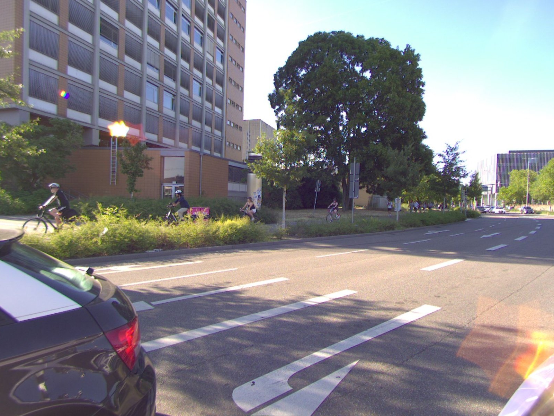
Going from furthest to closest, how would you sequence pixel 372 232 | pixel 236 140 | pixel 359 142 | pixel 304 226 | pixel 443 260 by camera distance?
pixel 236 140 → pixel 359 142 → pixel 372 232 → pixel 304 226 → pixel 443 260

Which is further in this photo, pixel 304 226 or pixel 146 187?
pixel 146 187

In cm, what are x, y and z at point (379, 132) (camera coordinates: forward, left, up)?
(3280, -968, 685)

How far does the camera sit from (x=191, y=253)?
10253 mm

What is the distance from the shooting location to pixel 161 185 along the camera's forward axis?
1066 inches

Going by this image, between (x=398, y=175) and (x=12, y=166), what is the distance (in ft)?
88.0

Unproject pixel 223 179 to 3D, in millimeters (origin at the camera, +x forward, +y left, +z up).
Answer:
(31424, 4914, 2510)

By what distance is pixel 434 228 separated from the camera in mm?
23195

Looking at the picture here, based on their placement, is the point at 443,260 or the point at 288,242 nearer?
the point at 443,260

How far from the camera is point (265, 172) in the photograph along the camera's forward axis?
14.5m

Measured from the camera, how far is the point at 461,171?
1240 inches

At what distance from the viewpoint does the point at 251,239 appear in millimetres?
13232

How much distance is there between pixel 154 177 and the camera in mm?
26899

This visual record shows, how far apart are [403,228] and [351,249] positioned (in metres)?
11.2

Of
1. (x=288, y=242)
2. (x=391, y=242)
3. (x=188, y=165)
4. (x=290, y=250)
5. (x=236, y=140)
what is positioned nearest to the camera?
(x=290, y=250)

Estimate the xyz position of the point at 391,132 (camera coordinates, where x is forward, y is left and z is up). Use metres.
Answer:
(32.28, -10.58, 6.71)

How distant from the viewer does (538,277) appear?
7495 millimetres

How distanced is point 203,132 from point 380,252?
145ft

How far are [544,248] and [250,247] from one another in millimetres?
10531

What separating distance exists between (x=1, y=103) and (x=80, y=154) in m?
21.5

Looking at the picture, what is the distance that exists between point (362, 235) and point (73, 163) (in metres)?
20.8

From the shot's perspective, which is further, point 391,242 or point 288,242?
point 391,242

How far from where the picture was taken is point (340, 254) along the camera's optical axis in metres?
10.5
